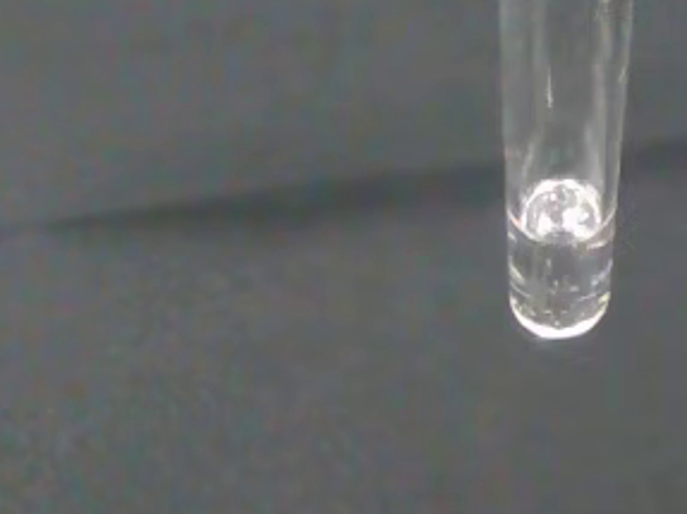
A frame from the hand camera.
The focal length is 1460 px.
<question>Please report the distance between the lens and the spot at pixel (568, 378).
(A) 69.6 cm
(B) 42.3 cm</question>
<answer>B</answer>
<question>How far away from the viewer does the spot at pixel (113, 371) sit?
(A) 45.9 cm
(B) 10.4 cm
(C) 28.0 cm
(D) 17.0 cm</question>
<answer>A</answer>
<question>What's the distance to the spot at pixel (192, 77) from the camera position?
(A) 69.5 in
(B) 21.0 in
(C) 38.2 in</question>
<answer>B</answer>
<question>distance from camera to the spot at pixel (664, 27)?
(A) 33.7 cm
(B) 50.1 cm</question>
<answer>B</answer>
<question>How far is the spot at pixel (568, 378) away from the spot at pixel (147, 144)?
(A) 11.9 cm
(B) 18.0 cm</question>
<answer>B</answer>
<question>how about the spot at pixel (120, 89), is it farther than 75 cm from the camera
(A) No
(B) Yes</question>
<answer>A</answer>
